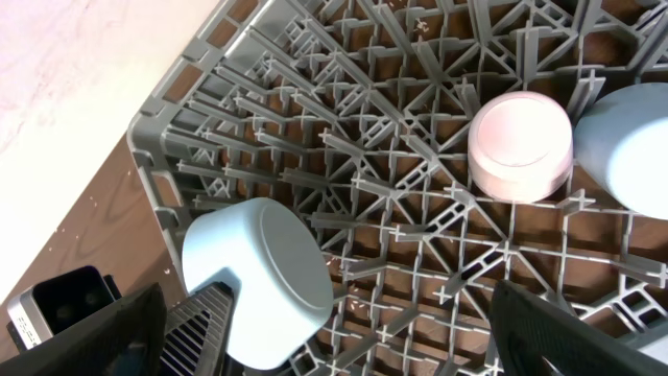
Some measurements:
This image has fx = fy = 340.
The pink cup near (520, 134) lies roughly 6.8 in from the fingertips.
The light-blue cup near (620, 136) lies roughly 7.7 in from the fingertips.
